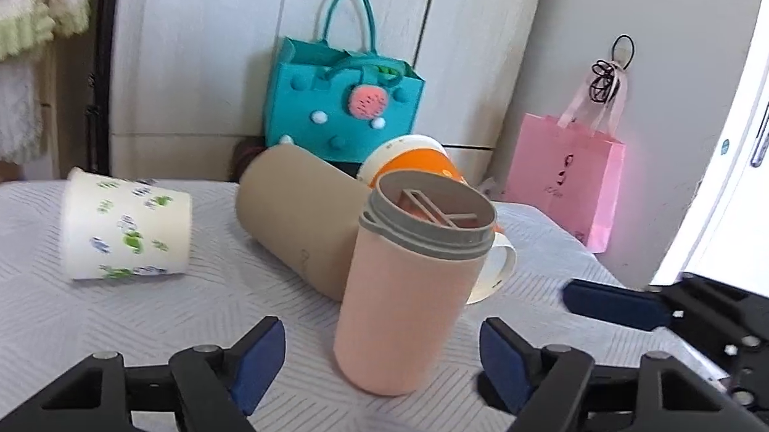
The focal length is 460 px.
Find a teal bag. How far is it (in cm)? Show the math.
Location: (335, 103)
Edges: (265, 132), (381, 56)
Size in pixels = sqrt((381 - 265)^2 + (132 - 56)^2) = 139 px
Actual size: about 26.6 cm
Depth = focal length * actual size / size in pixels = 460 * 26.6 / 139 = 88.0 cm
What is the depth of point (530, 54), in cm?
121.8
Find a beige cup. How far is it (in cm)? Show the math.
Location: (298, 206)
Edges: (279, 259), (333, 166)
Size in pixels = sqrt((333 - 279)^2 + (259 - 166)^2) = 108 px
Actual size: about 7.1 cm
Depth = focal length * actual size / size in pixels = 460 * 7.1 / 108 = 30.2 cm
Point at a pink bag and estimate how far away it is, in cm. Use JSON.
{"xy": [565, 170], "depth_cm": 99.8}
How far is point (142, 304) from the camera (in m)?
0.250
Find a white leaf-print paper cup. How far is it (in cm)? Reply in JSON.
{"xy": [119, 228], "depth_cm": 23.5}
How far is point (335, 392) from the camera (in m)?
0.234
